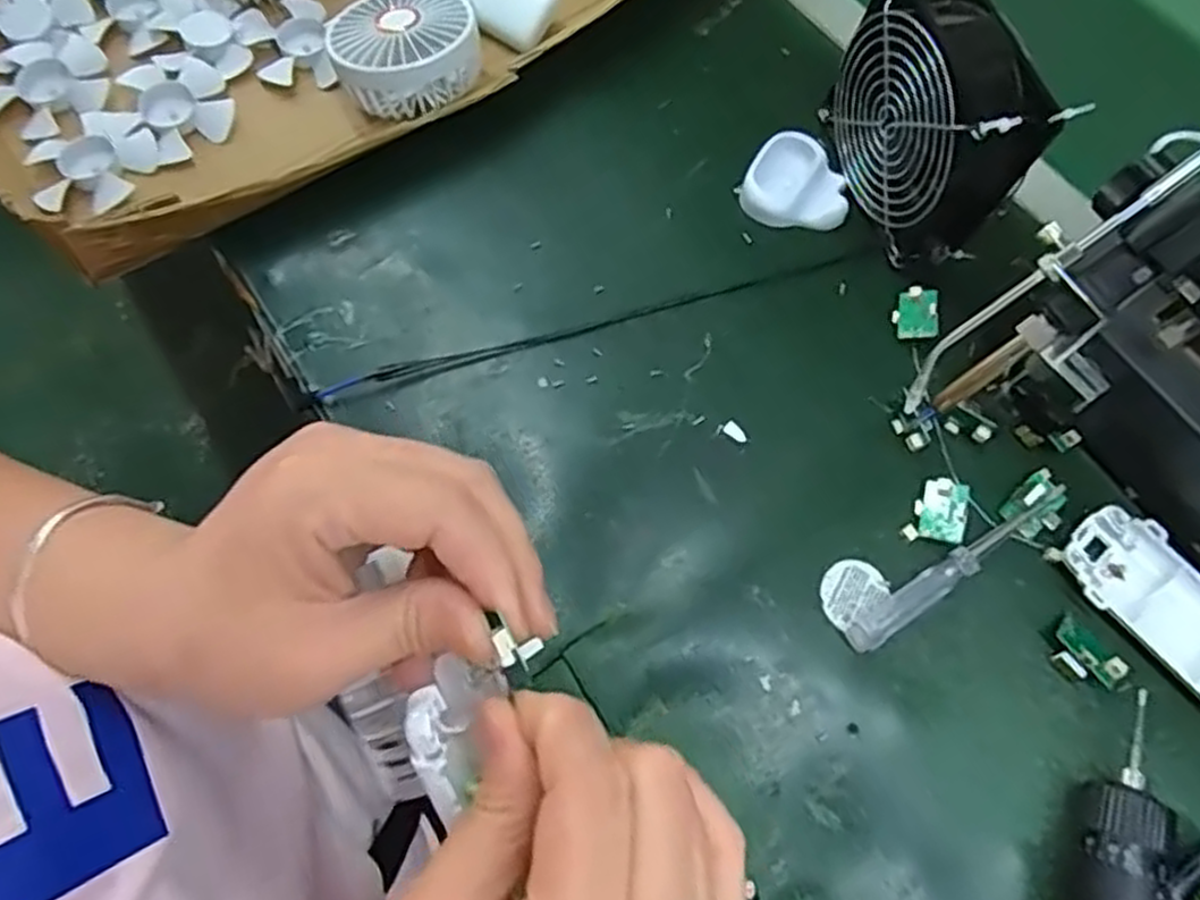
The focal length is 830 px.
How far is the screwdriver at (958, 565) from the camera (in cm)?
40.0
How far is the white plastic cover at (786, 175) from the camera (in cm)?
49.5
